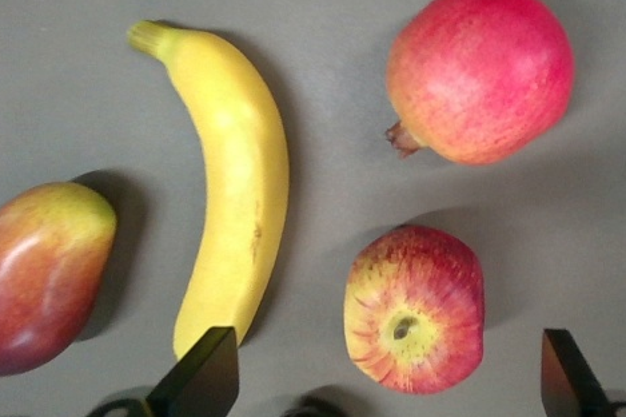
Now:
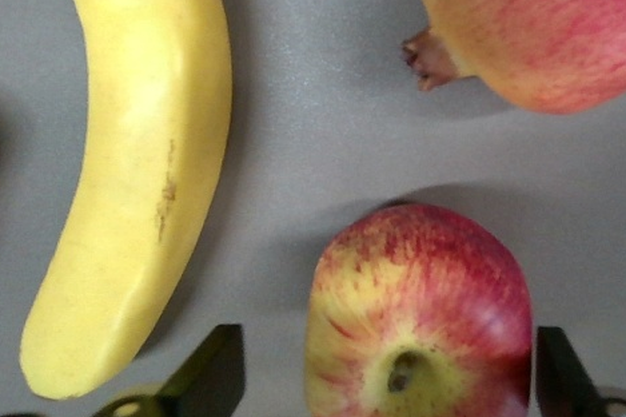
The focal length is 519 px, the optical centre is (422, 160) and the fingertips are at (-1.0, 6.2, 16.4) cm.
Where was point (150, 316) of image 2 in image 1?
[251, 310]
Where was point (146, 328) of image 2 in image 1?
[249, 318]
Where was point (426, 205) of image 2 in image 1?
[418, 226]
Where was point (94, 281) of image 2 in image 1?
[216, 291]
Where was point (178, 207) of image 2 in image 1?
[263, 241]
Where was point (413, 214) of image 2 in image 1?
[406, 233]
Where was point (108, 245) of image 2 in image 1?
[223, 267]
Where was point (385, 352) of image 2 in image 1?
[390, 315]
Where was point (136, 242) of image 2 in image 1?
[240, 265]
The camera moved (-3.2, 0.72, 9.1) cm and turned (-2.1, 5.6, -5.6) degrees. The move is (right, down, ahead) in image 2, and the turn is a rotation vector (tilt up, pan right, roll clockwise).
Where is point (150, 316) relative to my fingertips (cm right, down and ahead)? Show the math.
In image 1: (251, 310)
Lens distortion: small
Without the rotation = (251, 310) rotated by (2.1, -5.6, 5.6) degrees = (181, 275)
Shift in y = 275 − 316 = -41 px
Pixels from centre = 275 − 160 = 115 px
Depth = (focal length × move down − pixels from centre × move ahead) / shift = (519 × 0.72 − 115 × 9.1) / (-41) = (373.68 − 1046.5) / (-41) = -672.82 / (-41) = 16.4 cm
Right of the camera = (x − centre x) × depth / focal length = (150 − 422) × 16.4 / 519 = -8.6 cm
Down from the camera = (y − centre y) × depth / focal length = (316 − 160) × 16.4 / 519 = 4.9 cm
Offset = (right, down, depth) − fingertips = (-8.6, 4.9, 16.4) − (-1.0, 6.2, 16.4) = (-7.6, -1.3, 0.0) cm
Between the fingers? no
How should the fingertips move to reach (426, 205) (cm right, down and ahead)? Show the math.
In image 1: (418, 226)
Lens distortion: small
Without the rotation = (418, 226) rotated by (2.1, -5.6, 5.6) degrees = (362, 204)
Shift in x = 362 − 426 = -64 px
Pixels from centre = 362 − 422 = -60 px
Depth = (focal length × move right − pixels from centre × move ahead) / shift = (519 × (-3.2) − (-60) × 9.1) / (-64) = (-1660.8 − (-546)) / (-64) = -1114.8 / (-64) = 17.4 cm
Right of the camera = (x − centre x) × depth / focal length = (426 − 422) × 17.4 / 519 = 0.1 cm
Down from the camera = (y − centre y) × depth / focal length = (205 − 160) × 17.4 / 519 = 1.5 cm
Offset = (right, down, depth) − fingertips = (0.1, 1.5, 17.4) − (-1.0, 6.2, 16.4) = (1.1, -4.7, 1.0) cm
Between the fingers? no
